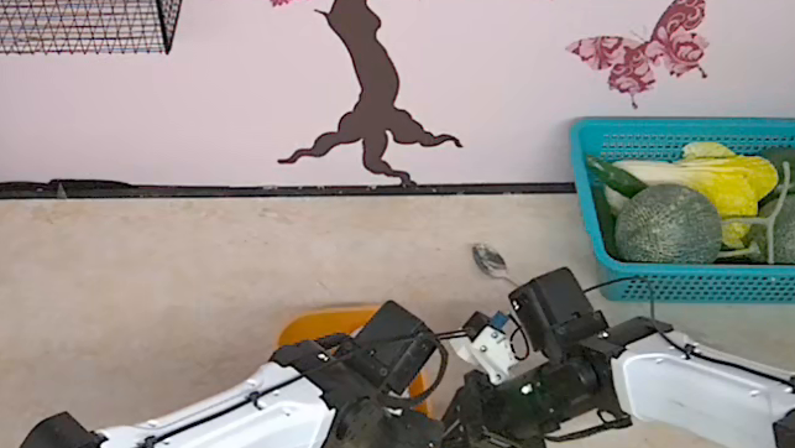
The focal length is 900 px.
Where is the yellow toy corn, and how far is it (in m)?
(737, 186), 1.109 m
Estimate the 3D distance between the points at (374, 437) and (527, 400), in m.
0.16
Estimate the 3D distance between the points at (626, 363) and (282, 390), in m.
0.27
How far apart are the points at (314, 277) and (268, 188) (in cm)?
18.8
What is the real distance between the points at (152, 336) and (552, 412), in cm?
50.8
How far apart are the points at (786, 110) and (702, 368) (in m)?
0.71
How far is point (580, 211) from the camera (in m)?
1.11
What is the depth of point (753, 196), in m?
1.10
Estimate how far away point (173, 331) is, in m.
1.09
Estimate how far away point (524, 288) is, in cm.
81.5
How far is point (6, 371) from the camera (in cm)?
105.3
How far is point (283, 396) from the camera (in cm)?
61.9
